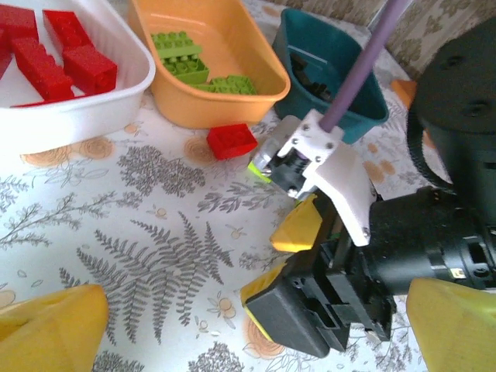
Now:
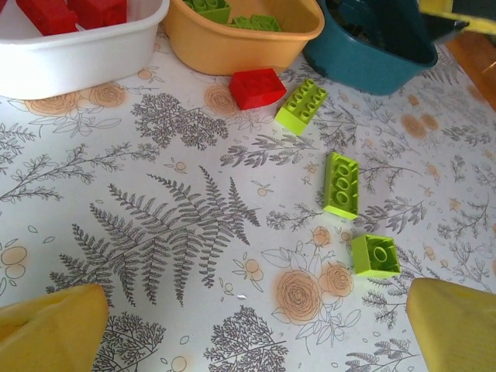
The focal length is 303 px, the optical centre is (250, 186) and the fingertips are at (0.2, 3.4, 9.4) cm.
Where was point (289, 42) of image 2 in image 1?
[259, 102]
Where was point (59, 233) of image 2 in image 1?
[46, 277]
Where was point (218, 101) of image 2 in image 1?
[196, 152]
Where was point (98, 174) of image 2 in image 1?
[85, 221]
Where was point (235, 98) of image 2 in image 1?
[212, 149]
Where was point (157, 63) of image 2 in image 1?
[142, 119]
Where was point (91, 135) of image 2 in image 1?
[79, 184]
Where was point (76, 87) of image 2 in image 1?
[68, 142]
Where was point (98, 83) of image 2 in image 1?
[88, 138]
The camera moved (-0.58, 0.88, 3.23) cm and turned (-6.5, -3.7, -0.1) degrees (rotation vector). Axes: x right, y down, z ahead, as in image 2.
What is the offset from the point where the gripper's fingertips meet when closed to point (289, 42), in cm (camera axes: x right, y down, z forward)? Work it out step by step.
Match in image 1: (259, 102)
Lens distortion: small, but the shift is too small to rely on once the turn is undone
Depth by eye ~ 28.9 cm
Right of the camera ~ 3.7 cm
Down from the camera ~ -13.9 cm
From the fingertips = (right, down, depth) - fingertips = (3.7, -13.9, 28.9) - (0.2, 3.4, 9.4) = (3.5, -17.3, 19.5) cm
Between the fingers? no
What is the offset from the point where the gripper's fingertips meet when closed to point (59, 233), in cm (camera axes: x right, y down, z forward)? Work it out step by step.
Match in image 1: (46, 277)
Lens distortion: small
Corrected for the turn = (46, 277) rotated by (6.5, 3.7, 0.1) degrees = (78, 238)
Parallax in x = 78 - 59 = 19 px
Pixels from centre = 78 - 250 = -172 px
Depth = (focal length * move right - pixels from centre * move ahead) / parallax = (303 * (-0.58) - (-172) * 3.23) / 19 = (-175.74 - (-555.56)) / 19 = 379.82 / 19 = 20.0 cm
Right of the camera ~ -12.8 cm
Down from the camera ~ 3.2 cm
From the fingertips = (right, down, depth) - fingertips = (-12.8, 3.2, 20.0) - (0.2, 3.4, 9.4) = (-13.0, -0.2, 10.6) cm
Between the fingers? no
